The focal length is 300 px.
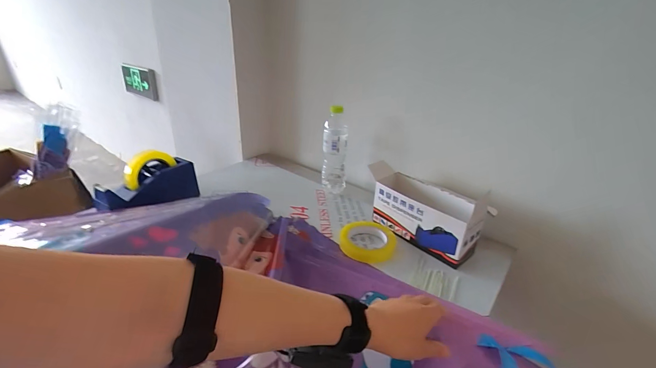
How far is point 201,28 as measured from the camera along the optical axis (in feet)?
4.004

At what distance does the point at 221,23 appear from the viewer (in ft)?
3.439

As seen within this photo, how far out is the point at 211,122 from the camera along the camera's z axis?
1593 mm

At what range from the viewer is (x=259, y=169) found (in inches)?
35.82

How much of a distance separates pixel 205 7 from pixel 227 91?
36.1 cm

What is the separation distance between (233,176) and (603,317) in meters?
0.942

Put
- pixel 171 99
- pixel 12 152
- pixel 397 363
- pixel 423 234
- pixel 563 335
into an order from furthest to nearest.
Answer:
1. pixel 171 99
2. pixel 12 152
3. pixel 563 335
4. pixel 423 234
5. pixel 397 363

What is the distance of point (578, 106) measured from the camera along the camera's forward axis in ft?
2.596

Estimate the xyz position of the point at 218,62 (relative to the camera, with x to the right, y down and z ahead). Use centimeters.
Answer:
(-45.0, -50.1, 124.5)

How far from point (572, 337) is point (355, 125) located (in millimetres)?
690

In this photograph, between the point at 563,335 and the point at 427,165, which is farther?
the point at 427,165

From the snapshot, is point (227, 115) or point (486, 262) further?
point (227, 115)

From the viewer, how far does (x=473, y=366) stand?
15.51 inches

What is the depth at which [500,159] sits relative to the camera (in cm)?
93.2

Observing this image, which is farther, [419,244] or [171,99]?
[171,99]

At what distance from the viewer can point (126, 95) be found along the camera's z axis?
199.6 centimetres

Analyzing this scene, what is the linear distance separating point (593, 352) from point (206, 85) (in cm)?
161.9

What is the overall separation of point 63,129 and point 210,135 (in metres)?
0.716

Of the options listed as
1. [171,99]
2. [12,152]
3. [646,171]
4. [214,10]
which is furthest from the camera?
[171,99]

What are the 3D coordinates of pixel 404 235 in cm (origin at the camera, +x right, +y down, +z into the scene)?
(15.9, 10.8, 63.0)

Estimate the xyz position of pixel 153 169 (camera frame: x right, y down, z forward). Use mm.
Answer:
(-393, -34, 682)

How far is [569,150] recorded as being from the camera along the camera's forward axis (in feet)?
2.887

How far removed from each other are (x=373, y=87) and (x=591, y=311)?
0.676 meters
